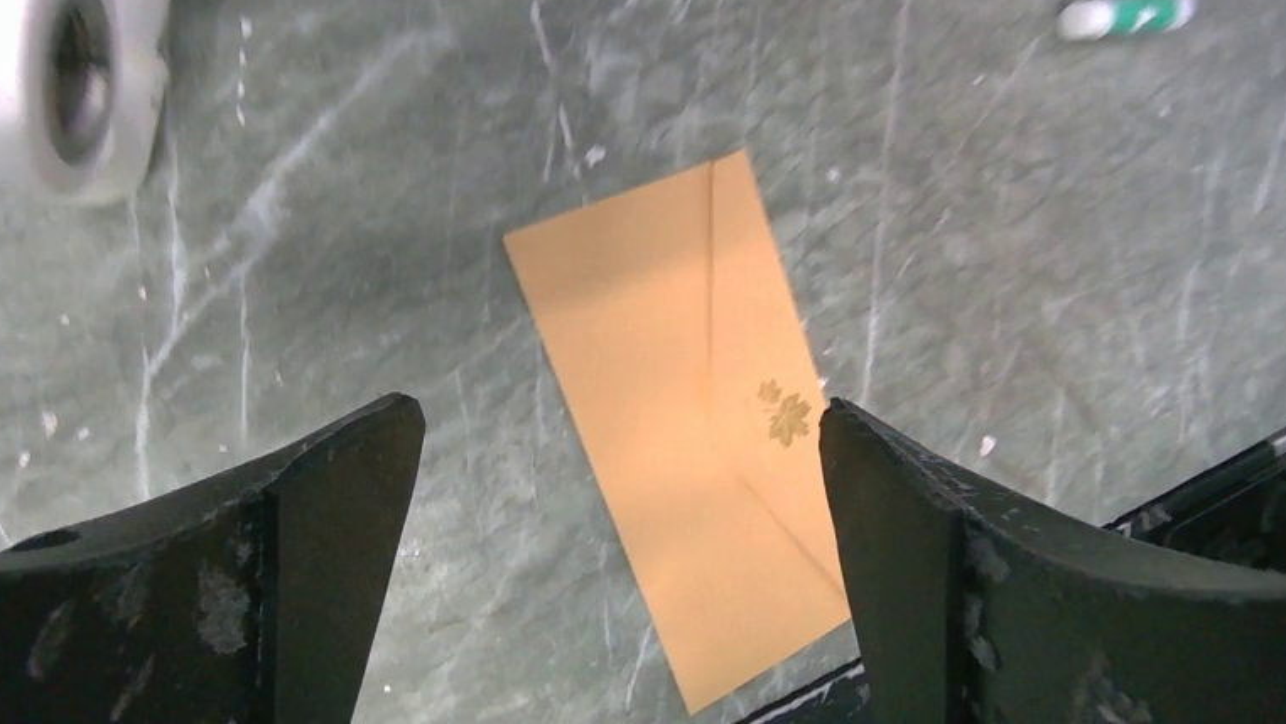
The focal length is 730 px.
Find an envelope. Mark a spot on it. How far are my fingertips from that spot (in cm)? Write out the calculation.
Where the fingertips would meet: pixel (618, 409), depth ≈ 14.9 cm
Envelope: pixel (652, 269), depth ≈ 30.0 cm
Ahead = object depth − fingertip depth = 30.0 − 14.9 = 15.1 cm
Right of the fingertips ≈ 0.8 cm
Down from the fingertips ≈ -4.0 cm
Straight-line distance = √(ahead² + right² + down²) = √(15.1² + 0.8² + (-4.0)²) = 15.6 cm
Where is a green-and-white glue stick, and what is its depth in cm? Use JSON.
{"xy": [1099, 16], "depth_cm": 36.1}
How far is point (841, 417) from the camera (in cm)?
13.7
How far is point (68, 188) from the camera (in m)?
0.114
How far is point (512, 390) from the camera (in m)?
0.283
